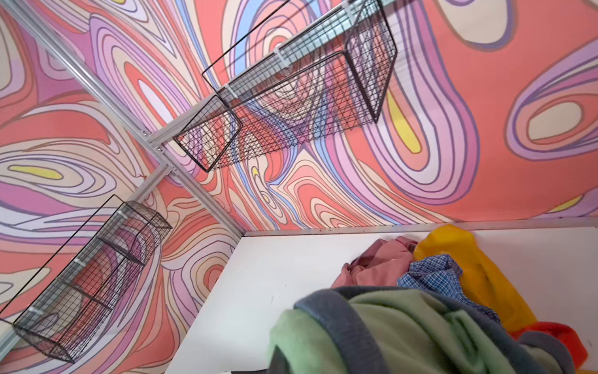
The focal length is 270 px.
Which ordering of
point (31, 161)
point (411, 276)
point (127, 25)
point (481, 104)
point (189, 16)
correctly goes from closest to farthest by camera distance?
1. point (411, 276)
2. point (481, 104)
3. point (189, 16)
4. point (127, 25)
5. point (31, 161)

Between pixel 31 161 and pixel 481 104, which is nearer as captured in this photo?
pixel 481 104

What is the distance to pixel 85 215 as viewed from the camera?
2.382ft

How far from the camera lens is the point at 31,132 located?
67.0 centimetres

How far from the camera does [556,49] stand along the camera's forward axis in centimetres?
35.5

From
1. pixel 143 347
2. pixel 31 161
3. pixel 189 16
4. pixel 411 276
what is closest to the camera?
pixel 411 276

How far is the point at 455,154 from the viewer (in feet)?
1.646

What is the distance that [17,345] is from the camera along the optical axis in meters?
0.589

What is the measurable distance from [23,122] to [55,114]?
6.8cm

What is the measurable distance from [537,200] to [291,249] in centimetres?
58.9

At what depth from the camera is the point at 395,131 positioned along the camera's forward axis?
1.717 ft

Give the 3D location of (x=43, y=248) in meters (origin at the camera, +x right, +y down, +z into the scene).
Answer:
(-0.650, 0.147, 0.649)

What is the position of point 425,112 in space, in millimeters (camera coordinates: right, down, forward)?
(220, -120, 476)

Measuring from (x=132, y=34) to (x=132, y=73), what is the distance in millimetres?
117

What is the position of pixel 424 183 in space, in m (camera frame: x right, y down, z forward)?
(0.265, -0.005, 0.570)

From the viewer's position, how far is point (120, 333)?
746 mm

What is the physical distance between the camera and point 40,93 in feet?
2.280

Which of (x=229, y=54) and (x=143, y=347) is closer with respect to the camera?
(x=229, y=54)

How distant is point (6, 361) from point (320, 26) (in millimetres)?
944

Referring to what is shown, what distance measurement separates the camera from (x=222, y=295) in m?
0.859

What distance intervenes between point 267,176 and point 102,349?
651 millimetres

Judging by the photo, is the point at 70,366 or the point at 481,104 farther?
the point at 70,366

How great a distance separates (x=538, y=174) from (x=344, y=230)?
439 millimetres
